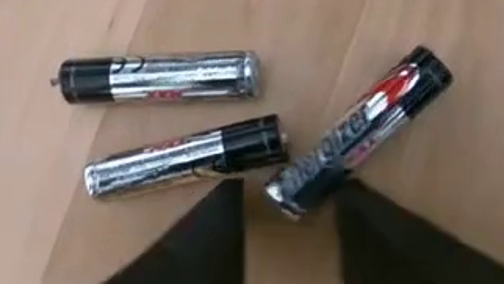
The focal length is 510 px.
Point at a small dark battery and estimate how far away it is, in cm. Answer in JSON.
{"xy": [417, 80], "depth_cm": 9.0}
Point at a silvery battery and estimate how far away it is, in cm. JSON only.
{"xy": [193, 74], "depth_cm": 9.7}
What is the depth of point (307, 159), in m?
0.095
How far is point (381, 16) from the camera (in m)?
0.097
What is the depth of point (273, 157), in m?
0.095
